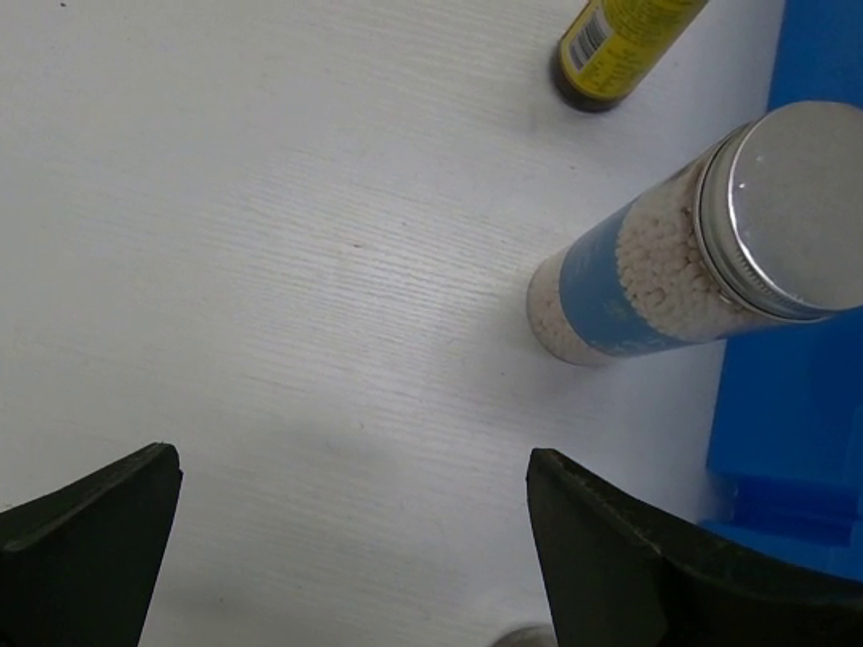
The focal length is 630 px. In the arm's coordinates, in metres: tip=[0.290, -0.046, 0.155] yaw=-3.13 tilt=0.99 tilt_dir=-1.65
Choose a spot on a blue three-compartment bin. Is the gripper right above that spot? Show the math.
Blue three-compartment bin: pixel (817, 402)
Spot straight below the gripper: (319, 457)
Error right in the picture ≈ 0.189 m
Error up in the picture ≈ 0.022 m
Picture right, in the arm's axes = (cos(yaw), sin(yaw)) = (cos(-3.13), sin(-3.13)) = (-1.000, -0.012)
Picture up, in the arm's axes = (-sin(yaw), cos(yaw)) = (0.012, -1.000)
Move = error right × picture right + error up × picture up = 0.189 × (-1.000, -0.012) + 0.022 × (0.012, -1.000) = (-0.189, -0.024) m
Goal = tip + move = (0.290, -0.046) + (-0.189, -0.024) = (0.101, -0.070) m
Distance to move = √((-0.189)² + (-0.024)²) = 0.191 m
Lined up (within 0.02 m)? 0.191 ≥ 0.02, so no
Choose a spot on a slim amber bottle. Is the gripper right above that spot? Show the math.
Slim amber bottle: pixel (617, 40)
Spot straight below the gripper: (319, 457)
Error right in the picture ≈ 0.121 m
Error up in the picture ≈ 0.177 m
Picture right, in the arm's axes = (cos(yaw), sin(yaw)) = (cos(-3.13), sin(-3.13)) = (-1.000, -0.012)
Picture up, in the arm's axes = (-sin(yaw), cos(yaw)) = (0.012, -1.000)
Move = error right × picture right + error up × picture up = 0.121 × (-1.000, -0.012) + 0.177 × (0.012, -1.000) = (-0.119, -0.178) m
Goal = tip + move = (0.290, -0.046) + (-0.119, -0.178) = (0.171, -0.224) m
Distance to move = √((-0.119)² + (-0.178)²) = 0.214 m
Lined up (within 0.02 m)? 0.214 ≥ 0.02, so no
